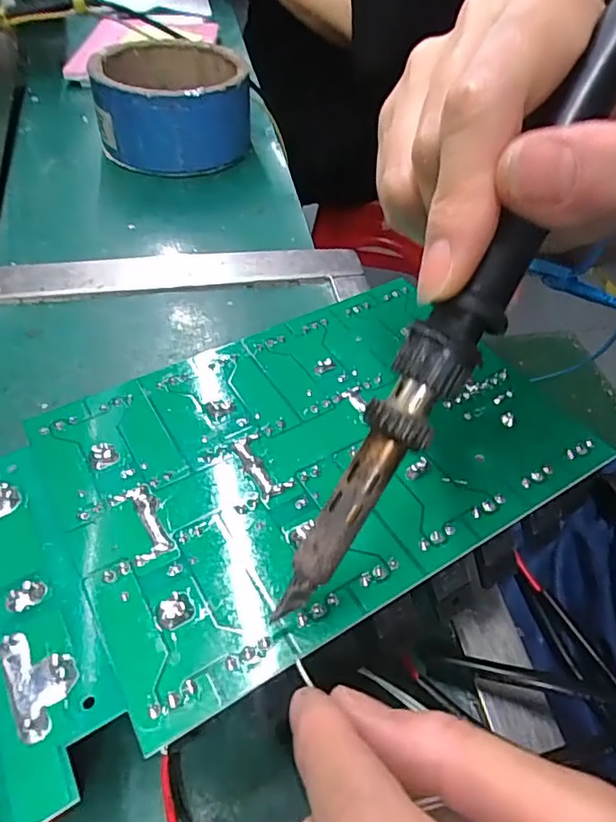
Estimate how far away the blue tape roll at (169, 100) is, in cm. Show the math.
Endpoints: (93, 105), (250, 105)
True size ≈ 12.8 cm
Apparent size = 250 − 93 = 157 px
Focal length ≈ 550 px
Distance = focal length × true size / apparent size = 550 × 12.8 / 157 = 44.8 cm
